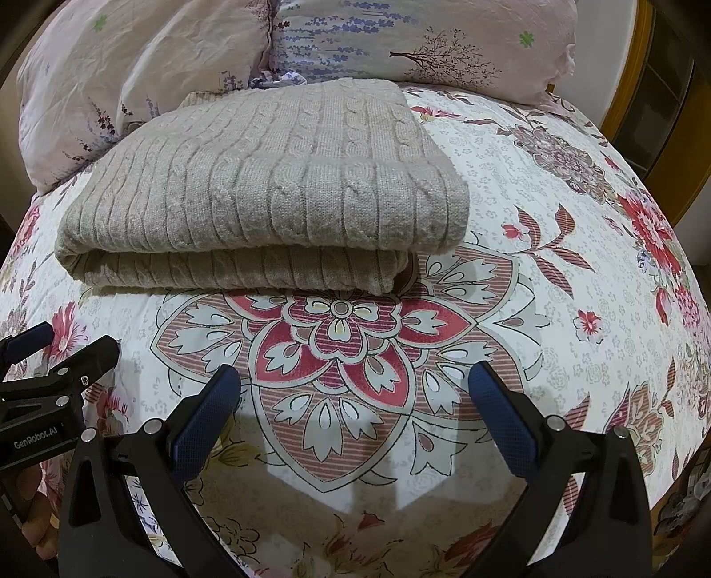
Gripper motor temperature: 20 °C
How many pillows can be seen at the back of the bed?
Two pillows
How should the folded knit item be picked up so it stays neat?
Gently, keeping the folded layers together
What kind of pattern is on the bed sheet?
A floral pattern
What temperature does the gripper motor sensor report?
The gripper motor temperature is 20 °C.
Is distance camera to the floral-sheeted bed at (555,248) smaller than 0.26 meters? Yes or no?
Yes
